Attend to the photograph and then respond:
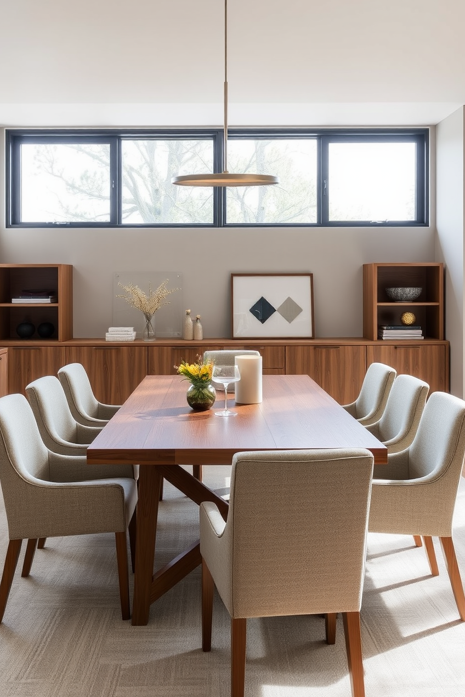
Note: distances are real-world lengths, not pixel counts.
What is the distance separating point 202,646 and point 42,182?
4.88 metres

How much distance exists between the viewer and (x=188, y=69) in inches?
174

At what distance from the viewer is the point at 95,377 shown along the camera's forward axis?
560cm

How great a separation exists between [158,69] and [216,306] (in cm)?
231

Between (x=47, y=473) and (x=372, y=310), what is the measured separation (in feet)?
12.0

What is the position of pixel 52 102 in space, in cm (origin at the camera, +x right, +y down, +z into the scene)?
(-141, -193, 514)

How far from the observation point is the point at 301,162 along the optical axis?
20.2ft

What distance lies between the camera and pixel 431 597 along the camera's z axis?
9.28 feet

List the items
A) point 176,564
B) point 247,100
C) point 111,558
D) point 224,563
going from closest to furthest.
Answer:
point 224,563
point 176,564
point 111,558
point 247,100

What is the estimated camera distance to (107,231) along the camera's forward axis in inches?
239

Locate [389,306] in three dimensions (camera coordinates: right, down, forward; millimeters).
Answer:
(1455, -389, 6138)

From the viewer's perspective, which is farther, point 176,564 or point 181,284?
point 181,284

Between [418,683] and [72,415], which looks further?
[72,415]

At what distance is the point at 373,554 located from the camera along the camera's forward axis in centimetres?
331

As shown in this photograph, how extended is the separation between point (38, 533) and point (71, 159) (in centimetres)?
443

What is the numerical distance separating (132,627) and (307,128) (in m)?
4.82

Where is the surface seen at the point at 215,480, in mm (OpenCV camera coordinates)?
(-118, 895, 4492)

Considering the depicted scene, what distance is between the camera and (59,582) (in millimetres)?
2937

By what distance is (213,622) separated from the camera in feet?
8.52

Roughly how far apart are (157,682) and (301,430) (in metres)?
1.02

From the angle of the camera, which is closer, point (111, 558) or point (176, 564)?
point (176, 564)

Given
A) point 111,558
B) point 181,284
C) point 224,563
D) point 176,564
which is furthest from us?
point 181,284

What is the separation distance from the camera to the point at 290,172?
6.17m
